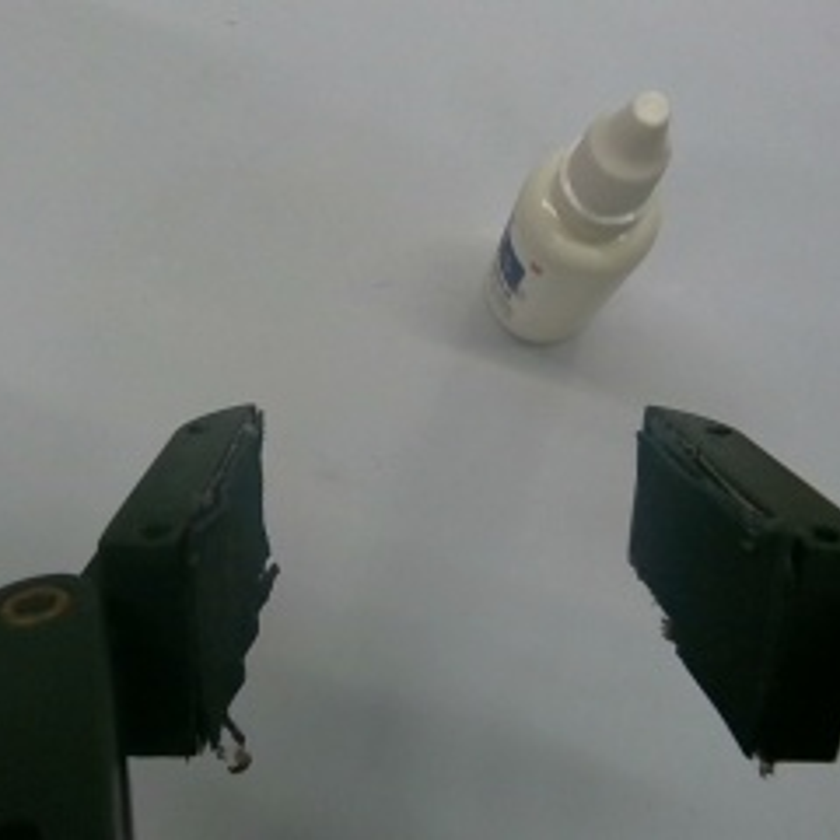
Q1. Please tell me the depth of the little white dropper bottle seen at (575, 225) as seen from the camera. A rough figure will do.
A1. 6in

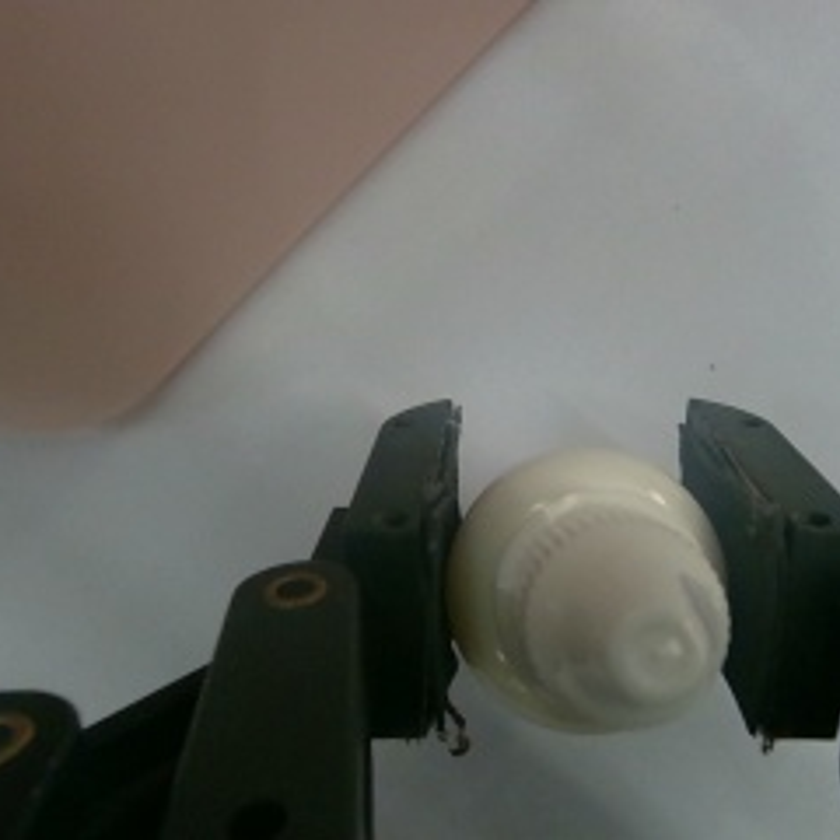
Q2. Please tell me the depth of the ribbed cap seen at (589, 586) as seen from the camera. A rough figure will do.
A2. 3in

